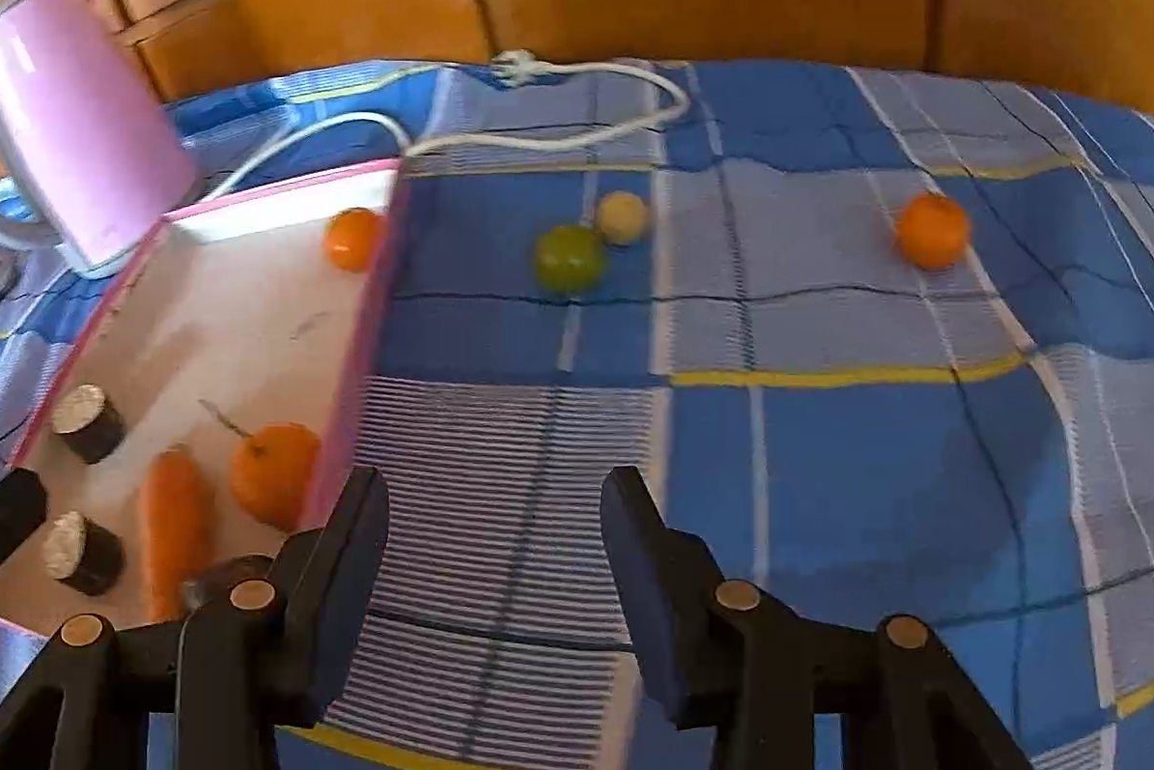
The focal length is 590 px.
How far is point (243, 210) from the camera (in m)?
0.375
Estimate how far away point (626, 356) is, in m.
0.243
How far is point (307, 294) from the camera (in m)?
0.316
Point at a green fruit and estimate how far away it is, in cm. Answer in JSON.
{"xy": [568, 255], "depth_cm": 26.3}
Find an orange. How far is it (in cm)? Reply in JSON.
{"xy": [932, 226], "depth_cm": 21.7}
